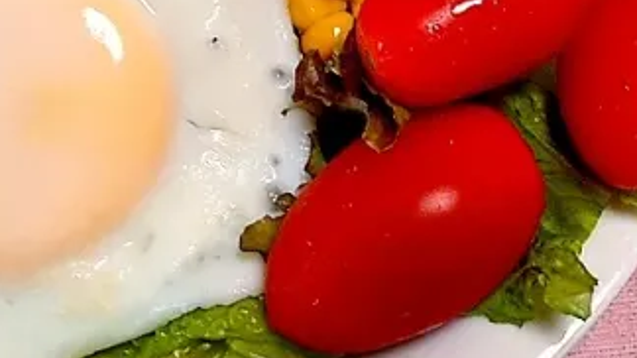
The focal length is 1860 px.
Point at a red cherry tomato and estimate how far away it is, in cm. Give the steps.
Location: (404, 233)
Edges: (270, 325), (529, 146)
Span in the image = sqrt((529 - 270)**2 + (325 - 146)**2) = 315 px
Actual span ~ 3.6 cm
Depth = focal length * actual span / span in the image = 1860 * 3.6 / 315 = 21.3 cm
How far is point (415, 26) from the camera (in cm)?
21.2
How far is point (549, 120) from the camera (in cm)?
23.1
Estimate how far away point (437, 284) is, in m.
0.207
